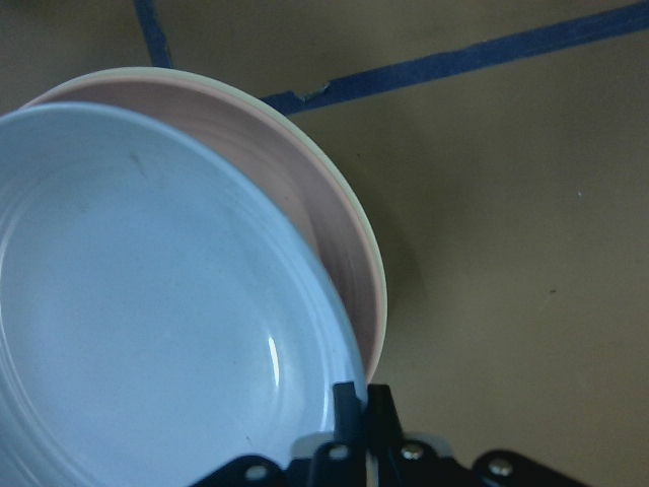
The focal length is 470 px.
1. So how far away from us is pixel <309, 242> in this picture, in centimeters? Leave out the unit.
21.2
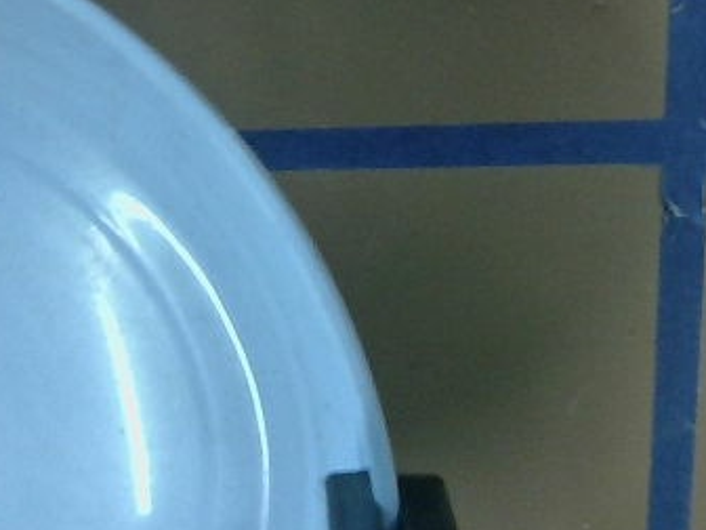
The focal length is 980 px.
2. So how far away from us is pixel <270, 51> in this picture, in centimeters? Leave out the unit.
21.5
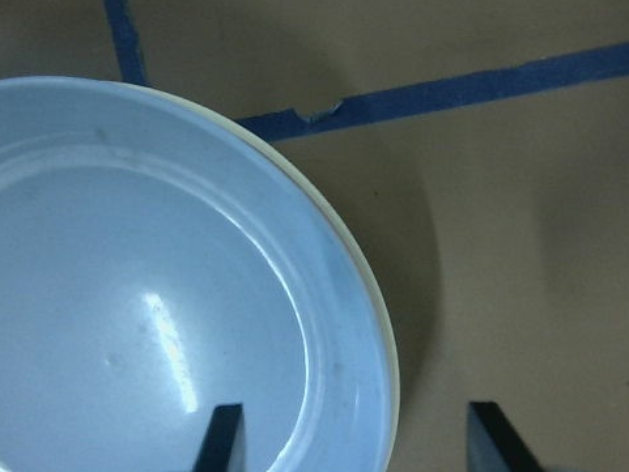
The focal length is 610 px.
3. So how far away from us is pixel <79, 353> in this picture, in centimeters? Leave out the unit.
23.3
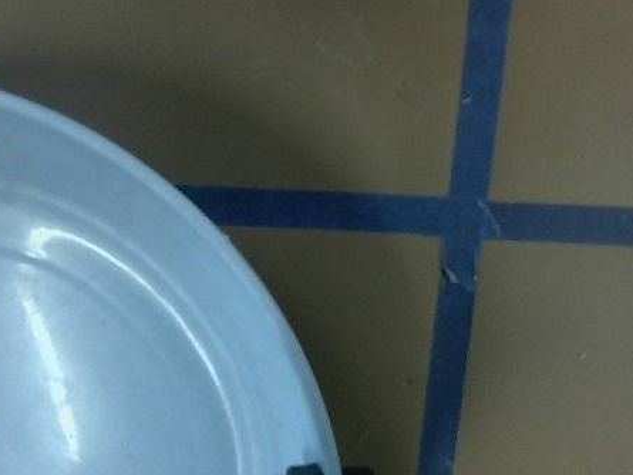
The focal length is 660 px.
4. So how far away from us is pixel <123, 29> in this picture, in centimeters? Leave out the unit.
15.9
